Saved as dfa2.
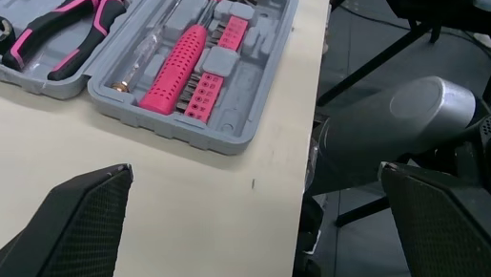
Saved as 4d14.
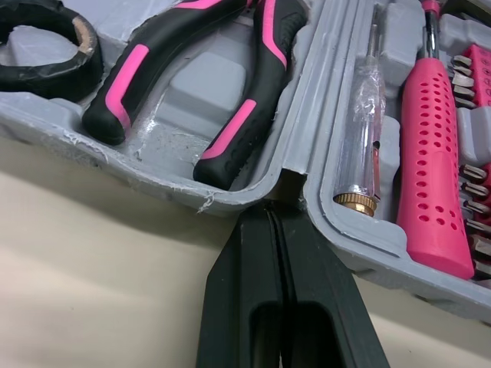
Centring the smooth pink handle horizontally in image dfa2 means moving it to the right.
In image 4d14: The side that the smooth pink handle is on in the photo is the right.
